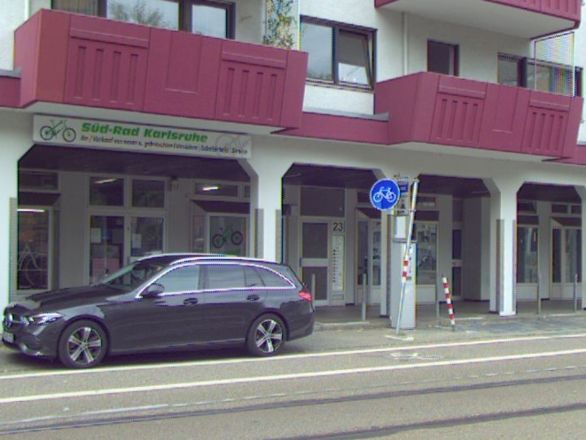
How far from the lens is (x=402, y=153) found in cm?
1837

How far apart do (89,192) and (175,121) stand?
841 centimetres

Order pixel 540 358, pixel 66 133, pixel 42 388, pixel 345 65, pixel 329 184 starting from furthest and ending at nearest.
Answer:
pixel 329 184
pixel 345 65
pixel 66 133
pixel 540 358
pixel 42 388

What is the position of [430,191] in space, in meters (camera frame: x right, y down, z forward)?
(3.77, -0.75, 24.06)

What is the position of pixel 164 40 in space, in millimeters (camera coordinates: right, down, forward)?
(-2039, -2721, 13829)

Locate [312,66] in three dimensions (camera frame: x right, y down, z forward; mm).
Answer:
(462, -3466, 20721)

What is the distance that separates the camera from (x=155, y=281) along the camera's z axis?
1216 centimetres

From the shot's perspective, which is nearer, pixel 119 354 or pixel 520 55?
pixel 119 354

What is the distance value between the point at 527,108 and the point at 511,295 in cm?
701

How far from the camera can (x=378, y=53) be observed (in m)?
18.1

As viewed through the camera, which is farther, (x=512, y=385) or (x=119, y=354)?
(x=119, y=354)

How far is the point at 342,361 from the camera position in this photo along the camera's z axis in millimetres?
11611

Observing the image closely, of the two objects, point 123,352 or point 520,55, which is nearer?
point 123,352

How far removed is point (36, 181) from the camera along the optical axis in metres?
18.0

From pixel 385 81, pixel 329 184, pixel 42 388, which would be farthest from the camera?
pixel 329 184

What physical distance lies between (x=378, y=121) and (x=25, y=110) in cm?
690

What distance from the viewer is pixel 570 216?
27010mm

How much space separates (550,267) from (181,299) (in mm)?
17076

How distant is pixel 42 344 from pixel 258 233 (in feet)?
19.1

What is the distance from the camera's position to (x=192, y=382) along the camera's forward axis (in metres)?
9.53

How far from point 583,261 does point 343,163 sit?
7530 millimetres

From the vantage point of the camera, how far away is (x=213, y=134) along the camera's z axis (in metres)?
15.7

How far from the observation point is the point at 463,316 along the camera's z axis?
61.3 feet
